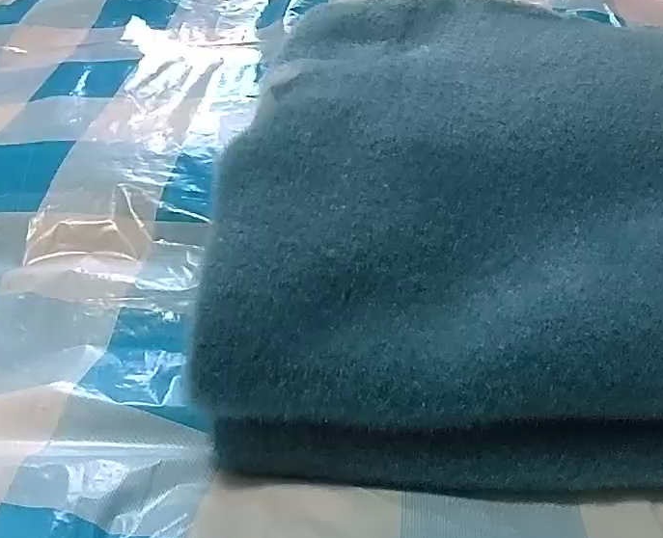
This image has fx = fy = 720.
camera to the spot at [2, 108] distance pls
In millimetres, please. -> It's about 393 millimetres away.
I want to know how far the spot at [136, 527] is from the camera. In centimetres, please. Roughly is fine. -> It's about 18 centimetres away.
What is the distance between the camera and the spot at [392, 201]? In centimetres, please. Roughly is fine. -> It's roughly 23 centimetres from the lens.
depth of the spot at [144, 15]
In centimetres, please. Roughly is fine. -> Depth: 49 centimetres.
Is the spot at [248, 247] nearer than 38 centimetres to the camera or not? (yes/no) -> Yes.
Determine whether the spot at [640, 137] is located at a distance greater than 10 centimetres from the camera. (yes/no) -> Yes.
